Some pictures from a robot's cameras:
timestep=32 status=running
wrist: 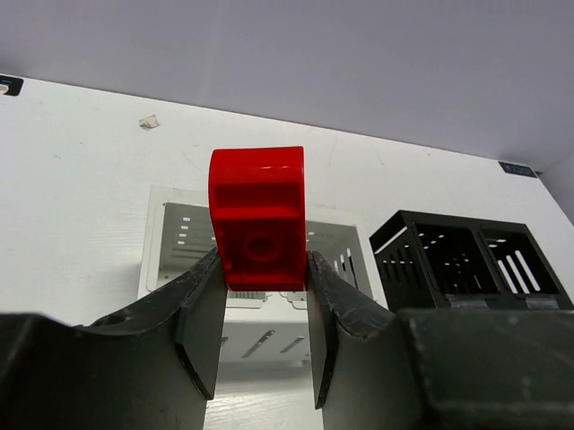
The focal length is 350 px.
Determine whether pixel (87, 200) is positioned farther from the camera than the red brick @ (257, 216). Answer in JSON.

{"estimate": true}

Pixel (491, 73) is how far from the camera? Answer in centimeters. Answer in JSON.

{"estimate_cm": 56.3}

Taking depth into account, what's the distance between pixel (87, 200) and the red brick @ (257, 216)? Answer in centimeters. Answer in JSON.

{"estimate_cm": 33.6}

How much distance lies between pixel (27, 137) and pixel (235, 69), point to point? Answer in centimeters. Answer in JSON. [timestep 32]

{"estimate_cm": 27.0}

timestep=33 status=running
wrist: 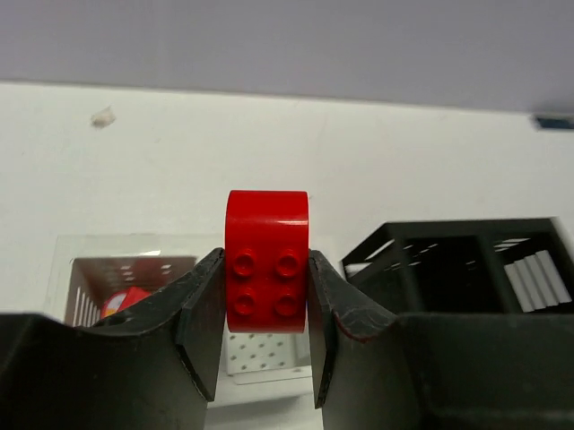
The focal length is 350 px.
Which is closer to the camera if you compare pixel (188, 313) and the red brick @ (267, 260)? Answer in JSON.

{"estimate": "pixel (188, 313)"}

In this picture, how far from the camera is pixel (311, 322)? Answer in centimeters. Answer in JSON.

{"estimate_cm": 11.8}

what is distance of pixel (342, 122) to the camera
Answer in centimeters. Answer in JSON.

{"estimate_cm": 51.1}

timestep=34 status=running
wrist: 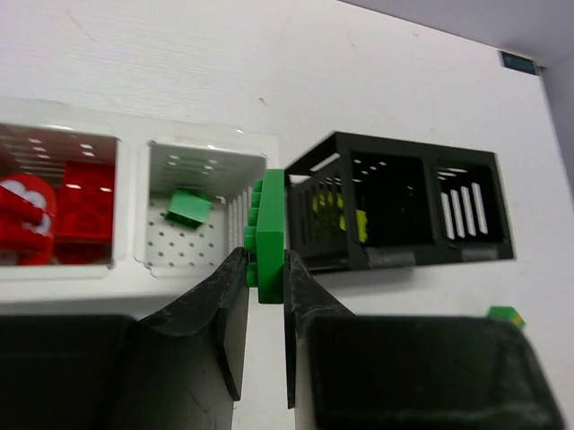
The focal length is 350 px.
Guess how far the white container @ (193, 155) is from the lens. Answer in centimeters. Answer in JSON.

{"estimate_cm": 23.1}

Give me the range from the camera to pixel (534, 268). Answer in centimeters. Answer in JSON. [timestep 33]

{"estimate_cm": 34.5}

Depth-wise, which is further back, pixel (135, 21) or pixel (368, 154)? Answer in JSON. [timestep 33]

{"estimate": "pixel (368, 154)"}

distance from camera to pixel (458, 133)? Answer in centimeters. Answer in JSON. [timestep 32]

{"estimate_cm": 67.5}

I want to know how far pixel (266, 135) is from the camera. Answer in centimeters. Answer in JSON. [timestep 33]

{"estimate_cm": 46.4}

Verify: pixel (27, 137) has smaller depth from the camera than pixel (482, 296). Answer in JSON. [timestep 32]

{"estimate": false}

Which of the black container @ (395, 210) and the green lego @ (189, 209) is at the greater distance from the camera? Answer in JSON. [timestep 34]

{"estimate": "black container"}

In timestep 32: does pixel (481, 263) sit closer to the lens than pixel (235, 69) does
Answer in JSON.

{"estimate": true}

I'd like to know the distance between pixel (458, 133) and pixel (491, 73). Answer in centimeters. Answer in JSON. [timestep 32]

{"estimate_cm": 13.3}

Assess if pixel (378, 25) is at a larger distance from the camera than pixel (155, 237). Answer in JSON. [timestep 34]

{"estimate": true}

